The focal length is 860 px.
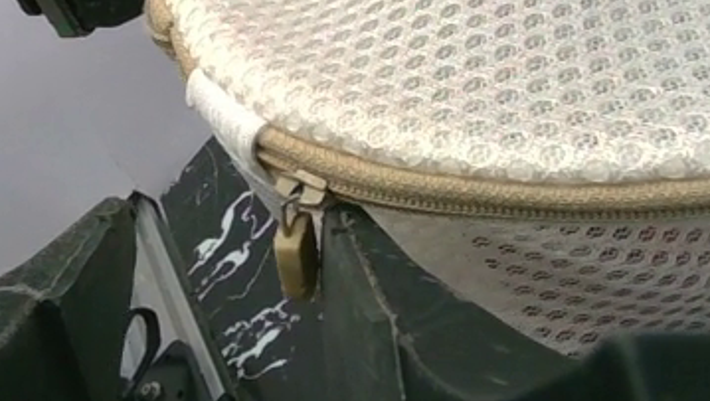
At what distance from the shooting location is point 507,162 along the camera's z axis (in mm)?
120

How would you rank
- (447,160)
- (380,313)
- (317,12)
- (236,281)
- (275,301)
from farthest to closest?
(236,281) > (275,301) > (317,12) > (447,160) > (380,313)

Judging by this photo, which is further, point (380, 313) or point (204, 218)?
point (204, 218)

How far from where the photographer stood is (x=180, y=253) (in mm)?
672

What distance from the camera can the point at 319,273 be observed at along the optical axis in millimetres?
136

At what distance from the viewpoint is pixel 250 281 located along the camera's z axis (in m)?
0.590

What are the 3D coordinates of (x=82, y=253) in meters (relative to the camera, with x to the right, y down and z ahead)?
(-0.036, 0.007, 0.110)

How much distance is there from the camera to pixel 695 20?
0.127 meters

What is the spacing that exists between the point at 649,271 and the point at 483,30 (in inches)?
1.70

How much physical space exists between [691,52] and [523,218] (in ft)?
0.111

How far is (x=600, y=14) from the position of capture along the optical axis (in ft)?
0.435

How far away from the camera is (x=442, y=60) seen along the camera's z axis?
5.28 inches

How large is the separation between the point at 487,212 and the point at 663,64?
3.3 cm

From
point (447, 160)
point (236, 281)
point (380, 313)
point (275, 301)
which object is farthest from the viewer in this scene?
point (236, 281)

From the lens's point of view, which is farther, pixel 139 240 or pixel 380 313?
pixel 139 240

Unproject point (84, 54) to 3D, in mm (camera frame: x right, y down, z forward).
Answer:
(-225, -121, 685)

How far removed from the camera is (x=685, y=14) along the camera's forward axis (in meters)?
0.129

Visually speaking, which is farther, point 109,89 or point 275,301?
point 109,89

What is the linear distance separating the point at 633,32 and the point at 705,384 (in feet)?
0.336

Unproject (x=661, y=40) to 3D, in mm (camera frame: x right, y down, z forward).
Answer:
(44, -23, 126)

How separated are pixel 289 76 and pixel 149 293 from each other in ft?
1.843

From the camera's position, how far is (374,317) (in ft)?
0.304
